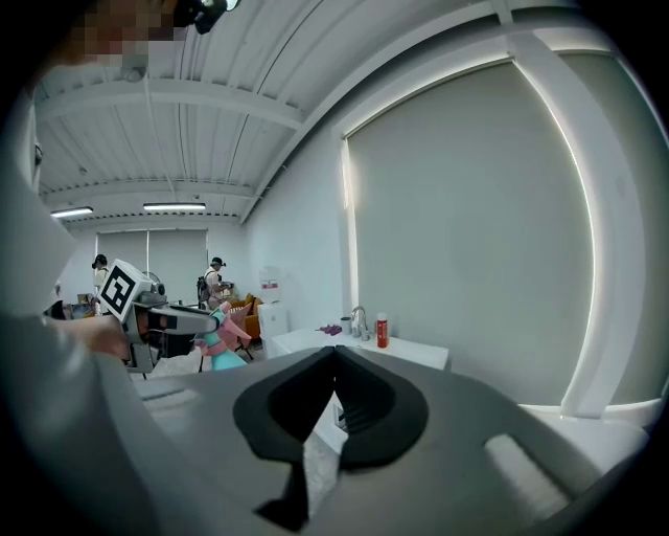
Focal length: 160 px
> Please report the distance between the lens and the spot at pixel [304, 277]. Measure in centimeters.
Roughly 167.4 cm from the viewpoint.
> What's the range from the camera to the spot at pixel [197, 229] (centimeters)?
I'd estimate 353.9 cm.
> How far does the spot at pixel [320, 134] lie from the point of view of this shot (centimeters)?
That's 138.0 cm.
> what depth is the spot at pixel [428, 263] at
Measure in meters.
Around 0.881 m.
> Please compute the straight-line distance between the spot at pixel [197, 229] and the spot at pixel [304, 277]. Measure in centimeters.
They're about 417.9 cm apart.
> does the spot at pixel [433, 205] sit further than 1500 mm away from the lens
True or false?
false
